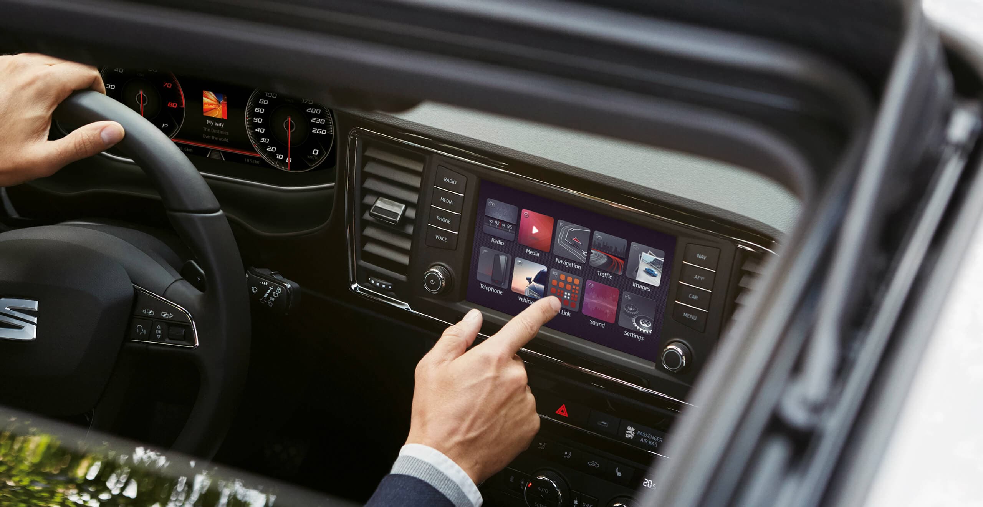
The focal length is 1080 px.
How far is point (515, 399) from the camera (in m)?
0.864
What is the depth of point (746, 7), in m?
0.470
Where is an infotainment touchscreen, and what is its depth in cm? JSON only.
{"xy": [572, 267], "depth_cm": 87.5}
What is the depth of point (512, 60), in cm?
50.2
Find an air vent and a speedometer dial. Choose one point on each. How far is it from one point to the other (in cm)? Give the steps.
Air vent: pixel (381, 232), depth ≈ 97.7 cm
Speedometer dial: pixel (289, 130), depth ≈ 106.1 cm
Difference across the image ≈ 14.3 cm
Depth difference = 106.1 - 97.7 = 8.4 cm
Distance = sqrt(difference across the image^2 + depth difference^2) = sqrt(14.3^2 + 8.4^2) = 16.6 cm
